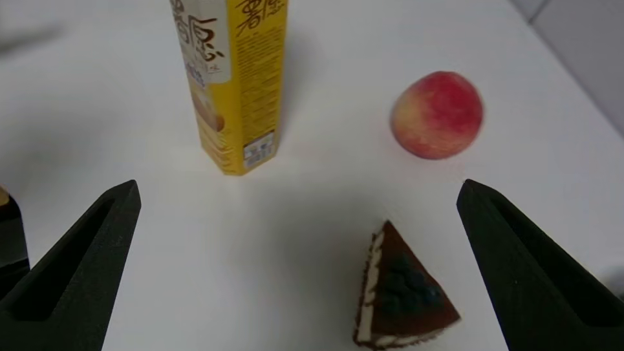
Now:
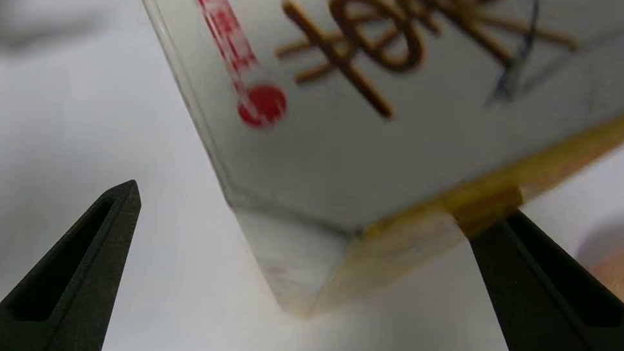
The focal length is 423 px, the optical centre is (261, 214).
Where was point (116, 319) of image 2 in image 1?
hidden
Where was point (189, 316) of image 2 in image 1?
[163, 197]
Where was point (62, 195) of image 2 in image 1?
[58, 140]
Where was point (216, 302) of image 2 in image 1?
[180, 186]
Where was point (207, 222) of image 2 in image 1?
[164, 141]
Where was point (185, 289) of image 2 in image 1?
[157, 182]
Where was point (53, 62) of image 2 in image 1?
[32, 59]
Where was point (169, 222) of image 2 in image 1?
[138, 145]
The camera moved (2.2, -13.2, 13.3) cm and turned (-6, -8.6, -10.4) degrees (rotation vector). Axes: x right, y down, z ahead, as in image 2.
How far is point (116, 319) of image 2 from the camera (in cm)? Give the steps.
Match in image 1: hidden, so can't triangulate
Estimated depth ~ 26.5 cm
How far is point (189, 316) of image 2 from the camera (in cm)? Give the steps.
Match in image 1: (163, 197)
Lens distortion: small
With the camera's turn undone = (163, 197) rotated by (6, 8.6, 10.4) degrees = (236, 142)
Disparity in y = 142 - 316 = -174 px
Pixels from centre = 142 - 214 = -72 px
Depth = (focal length * move down - pixels from centre * move ahead) / disparity = (423 * (-13.2) - (-72) * 13.3) / (-174) = (-5583.6 - (-957.6)) / (-174) = -4626 / (-174) = 26.6 cm
